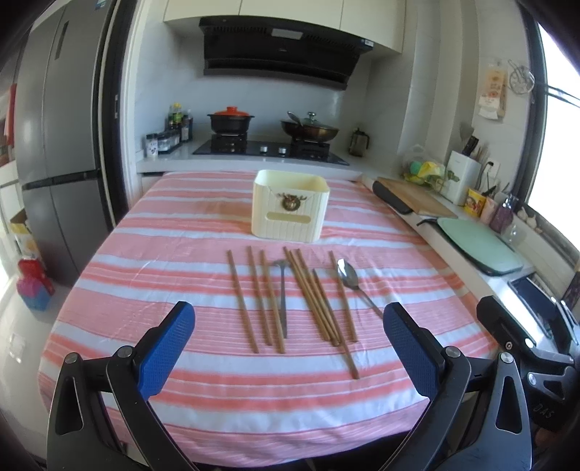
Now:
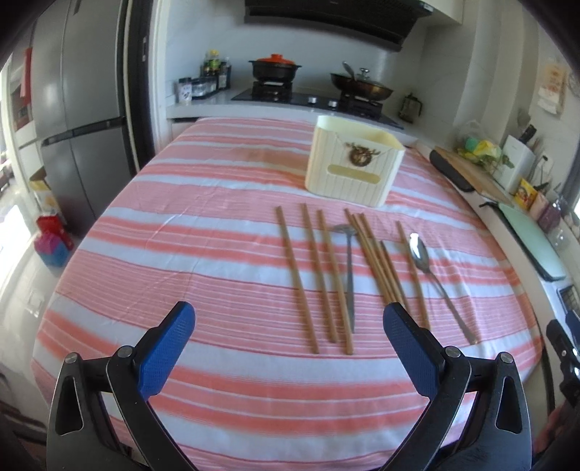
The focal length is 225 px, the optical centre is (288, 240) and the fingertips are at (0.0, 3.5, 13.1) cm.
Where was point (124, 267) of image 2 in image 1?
[114, 300]
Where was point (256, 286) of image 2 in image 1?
[212, 309]
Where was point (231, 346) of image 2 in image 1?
[195, 350]
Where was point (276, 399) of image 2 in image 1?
[229, 385]
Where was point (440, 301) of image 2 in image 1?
[368, 310]
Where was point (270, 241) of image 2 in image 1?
[222, 277]
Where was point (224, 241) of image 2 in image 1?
[188, 279]
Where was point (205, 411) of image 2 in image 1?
[178, 396]
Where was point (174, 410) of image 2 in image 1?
[157, 397]
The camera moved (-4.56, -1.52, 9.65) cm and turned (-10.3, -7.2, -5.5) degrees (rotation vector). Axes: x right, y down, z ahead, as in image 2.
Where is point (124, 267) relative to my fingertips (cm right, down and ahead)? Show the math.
Match in image 1: (114, 300)
Lens distortion: too large to triangulate
Depth ≈ 23.5 cm
Right of the camera ≈ -21.5 cm
Down from the camera ≈ 3.6 cm
From the fingertips = (right, down, depth) − fingertips = (-21.5, 3.6, 23.5) − (0.0, 3.5, 13.1) = (-21.5, 0.1, 10.4) cm
Between the fingers? no
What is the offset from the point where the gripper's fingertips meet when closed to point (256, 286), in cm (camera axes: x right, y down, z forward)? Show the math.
Match in image 1: (212, 309)
Lens distortion: too large to triangulate
Depth ≈ 25.1 cm
Right of the camera ≈ -3.7 cm
Down from the camera ≈ 5.3 cm
From the fingertips = (right, down, depth) − fingertips = (-3.7, 5.3, 25.1) − (0.0, 3.5, 13.1) = (-3.7, 1.8, 12.0) cm
Between the fingers? no
